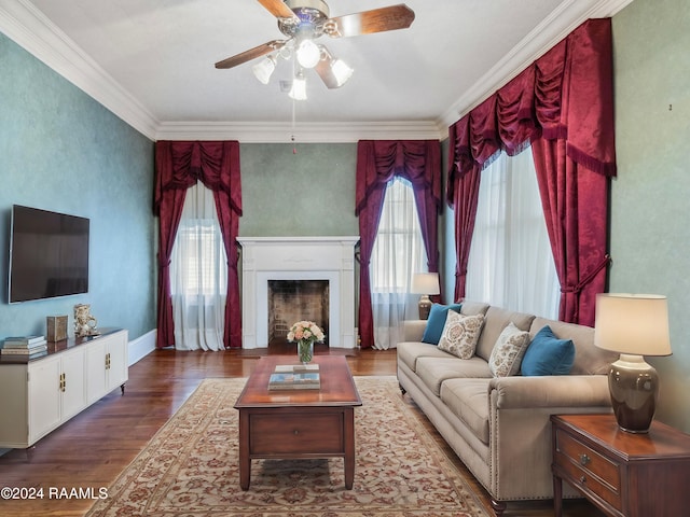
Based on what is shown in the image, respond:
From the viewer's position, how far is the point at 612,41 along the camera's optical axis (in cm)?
294

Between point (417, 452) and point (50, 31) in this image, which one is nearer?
point (417, 452)

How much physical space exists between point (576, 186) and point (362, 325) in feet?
12.2

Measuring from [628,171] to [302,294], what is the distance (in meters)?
4.60

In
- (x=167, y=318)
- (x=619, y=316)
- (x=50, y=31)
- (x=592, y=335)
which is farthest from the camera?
(x=167, y=318)

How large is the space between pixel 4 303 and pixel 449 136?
16.5 ft

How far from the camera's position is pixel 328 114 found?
575cm

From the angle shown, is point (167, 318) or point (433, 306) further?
point (167, 318)

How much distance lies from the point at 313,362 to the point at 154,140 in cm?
443

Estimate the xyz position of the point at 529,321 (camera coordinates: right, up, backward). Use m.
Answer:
(1.40, -0.48, -3.28)

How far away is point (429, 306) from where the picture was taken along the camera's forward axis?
532 centimetres

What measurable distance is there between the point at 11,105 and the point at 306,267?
147 inches

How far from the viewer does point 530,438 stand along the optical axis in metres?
2.24

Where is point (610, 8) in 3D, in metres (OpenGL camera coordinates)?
(1.79, 1.69, -2.93)

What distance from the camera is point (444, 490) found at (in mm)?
2484

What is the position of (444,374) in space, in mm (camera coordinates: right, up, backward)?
(715, -831, -3115)

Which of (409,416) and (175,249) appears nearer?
(409,416)

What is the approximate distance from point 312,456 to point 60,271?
282cm

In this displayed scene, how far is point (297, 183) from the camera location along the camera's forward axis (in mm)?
6289

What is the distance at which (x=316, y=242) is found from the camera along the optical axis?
20.2 feet

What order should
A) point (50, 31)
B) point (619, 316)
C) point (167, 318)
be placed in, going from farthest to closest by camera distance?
point (167, 318) > point (50, 31) > point (619, 316)

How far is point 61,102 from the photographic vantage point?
3.92 metres

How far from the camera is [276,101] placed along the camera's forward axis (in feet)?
17.2
